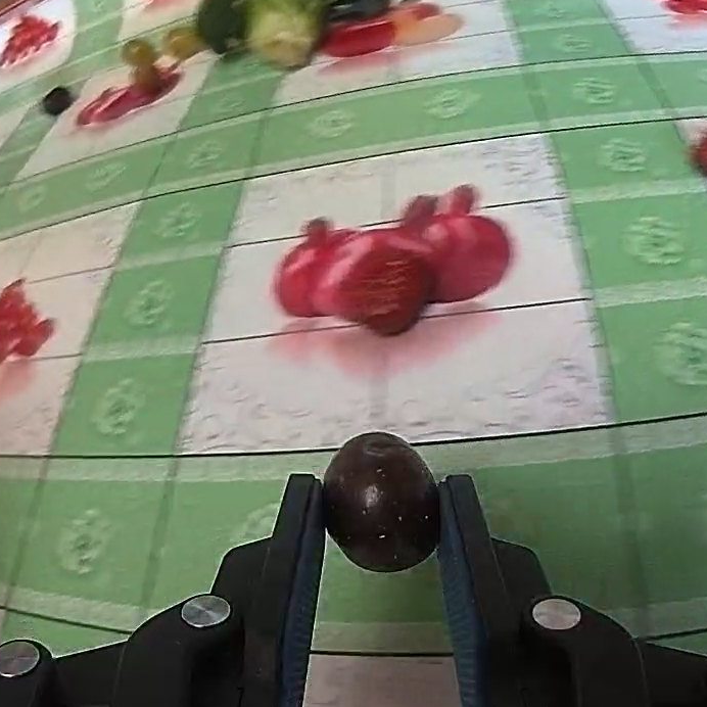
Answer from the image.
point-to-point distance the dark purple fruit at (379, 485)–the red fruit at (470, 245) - 12.7 cm
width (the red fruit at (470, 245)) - 2.8 cm
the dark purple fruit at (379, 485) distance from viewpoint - 11.3 cm
